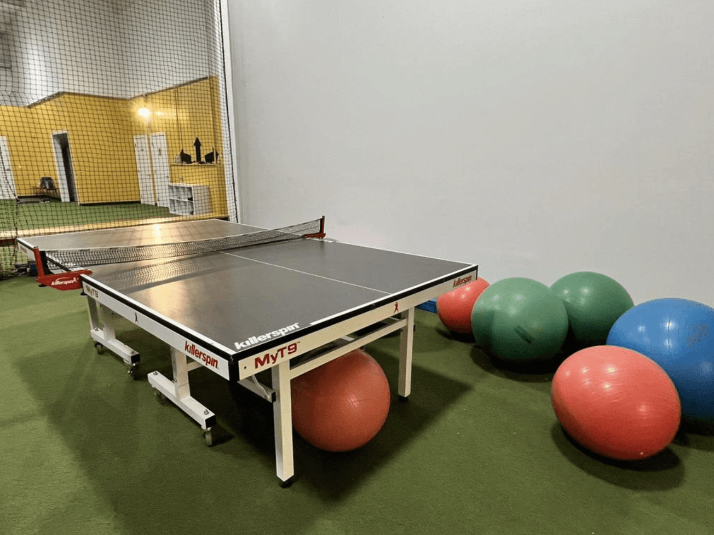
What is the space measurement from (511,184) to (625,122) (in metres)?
0.88

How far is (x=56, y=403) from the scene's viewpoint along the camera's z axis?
241cm

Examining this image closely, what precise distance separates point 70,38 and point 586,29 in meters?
11.3

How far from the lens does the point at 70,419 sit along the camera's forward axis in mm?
2266

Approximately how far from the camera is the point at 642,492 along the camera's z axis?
1.82 metres

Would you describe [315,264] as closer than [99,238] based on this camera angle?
Yes

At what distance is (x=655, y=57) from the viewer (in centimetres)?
276

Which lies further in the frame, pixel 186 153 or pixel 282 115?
pixel 186 153

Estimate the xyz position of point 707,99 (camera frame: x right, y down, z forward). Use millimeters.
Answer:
(2216, -1061, 2637)

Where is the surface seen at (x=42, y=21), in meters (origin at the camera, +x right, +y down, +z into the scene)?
(-7.72, -6.07, 10.25)

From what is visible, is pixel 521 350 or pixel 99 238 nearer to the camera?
pixel 521 350

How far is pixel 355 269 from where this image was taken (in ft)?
7.75

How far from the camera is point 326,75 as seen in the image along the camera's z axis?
4617 millimetres

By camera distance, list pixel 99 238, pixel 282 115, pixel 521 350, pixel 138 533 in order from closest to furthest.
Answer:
pixel 138 533
pixel 521 350
pixel 99 238
pixel 282 115

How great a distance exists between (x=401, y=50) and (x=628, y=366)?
3.35 meters

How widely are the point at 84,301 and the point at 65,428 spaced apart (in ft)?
8.11

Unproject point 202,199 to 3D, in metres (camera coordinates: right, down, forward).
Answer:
(-2.84, -1.25, 7.67)

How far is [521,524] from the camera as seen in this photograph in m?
1.64

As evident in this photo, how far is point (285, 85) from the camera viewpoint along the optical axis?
5085mm

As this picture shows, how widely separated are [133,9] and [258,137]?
6239mm

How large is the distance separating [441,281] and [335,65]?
130 inches

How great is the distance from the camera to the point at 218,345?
134 centimetres

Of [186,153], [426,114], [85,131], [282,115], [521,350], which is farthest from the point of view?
[85,131]
